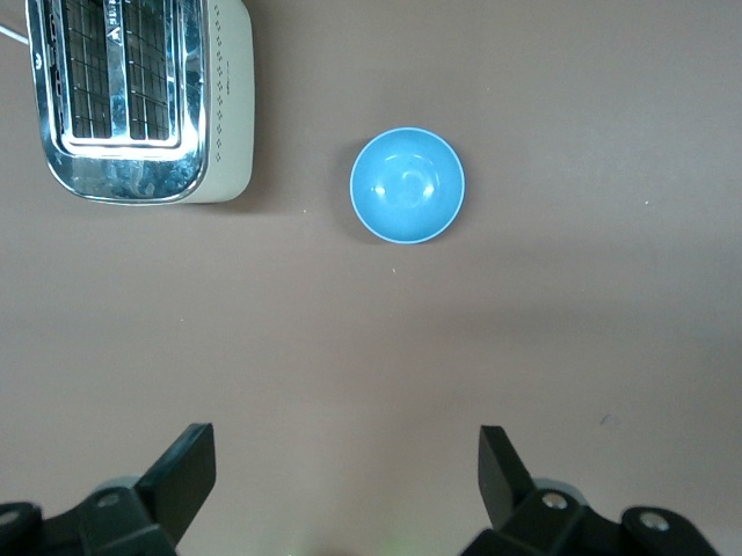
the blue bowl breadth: 14 centimetres.
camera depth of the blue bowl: 56 centimetres.
